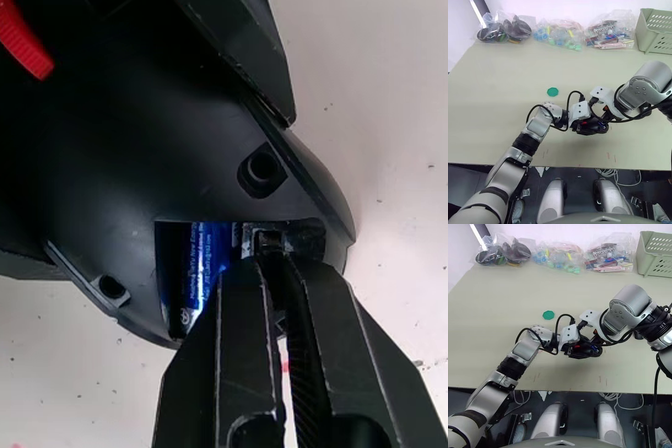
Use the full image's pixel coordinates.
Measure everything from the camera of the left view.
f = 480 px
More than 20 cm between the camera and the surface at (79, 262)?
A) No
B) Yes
A) No
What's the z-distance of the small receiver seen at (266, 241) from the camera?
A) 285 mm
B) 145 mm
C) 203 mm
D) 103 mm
D) 103 mm
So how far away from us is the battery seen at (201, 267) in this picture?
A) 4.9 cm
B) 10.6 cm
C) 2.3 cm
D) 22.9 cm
B) 10.6 cm
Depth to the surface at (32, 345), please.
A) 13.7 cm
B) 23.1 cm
A) 13.7 cm
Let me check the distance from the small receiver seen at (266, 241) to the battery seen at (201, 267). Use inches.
0.6 in
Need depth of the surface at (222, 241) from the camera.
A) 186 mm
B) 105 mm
B) 105 mm
